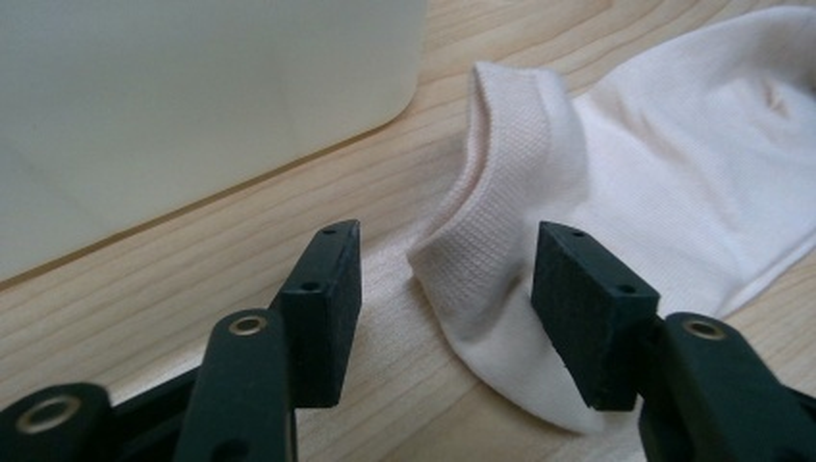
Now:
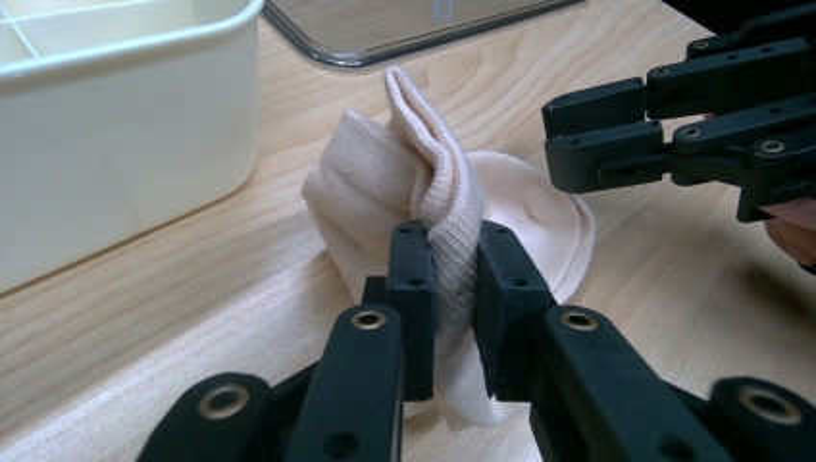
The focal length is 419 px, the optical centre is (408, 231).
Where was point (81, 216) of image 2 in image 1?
[244, 129]
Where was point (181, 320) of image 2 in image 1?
hidden
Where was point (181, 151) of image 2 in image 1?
[347, 55]
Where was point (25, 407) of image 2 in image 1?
[190, 328]
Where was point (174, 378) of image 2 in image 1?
hidden
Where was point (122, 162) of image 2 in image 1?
[287, 63]
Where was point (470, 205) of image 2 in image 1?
moved
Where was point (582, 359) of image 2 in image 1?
on the gripper
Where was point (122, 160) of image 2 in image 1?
[287, 60]
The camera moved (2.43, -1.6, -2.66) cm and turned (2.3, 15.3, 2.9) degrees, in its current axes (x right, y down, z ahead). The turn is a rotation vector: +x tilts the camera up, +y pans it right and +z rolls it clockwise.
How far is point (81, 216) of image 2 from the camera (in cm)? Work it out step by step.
Same point in image 1: (244, 129)
Lens distortion: small
Corrected for the turn = (244, 129) rotated by (-2.3, -15.3, -2.9) degrees = (93, 145)
Parallax in y = 145 - 216 = -71 px
Pixels from centre = 145 - 231 = -86 px
Depth = (focal length × move down - pixels from centre × move ahead) / parallax = (419 × (-1.6) - (-86) × (-2.66)) / (-71) = (-670.4 - 228.76) / (-71) = -899.16 / (-71) = 12.7 cm
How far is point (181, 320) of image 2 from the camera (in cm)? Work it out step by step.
Same point in image 1: hidden, so can't triangulate
Depth ≈ 14.1 cm
